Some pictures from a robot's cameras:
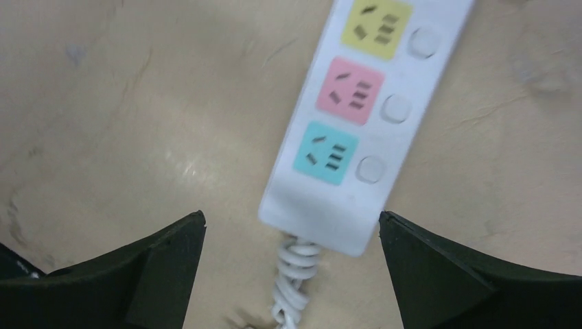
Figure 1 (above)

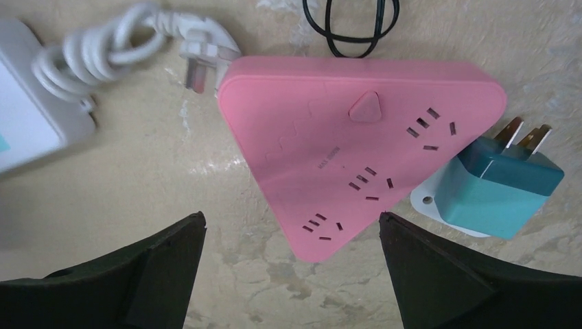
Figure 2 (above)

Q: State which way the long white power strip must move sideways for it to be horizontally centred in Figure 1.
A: Left
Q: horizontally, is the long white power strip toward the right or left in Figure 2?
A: Left
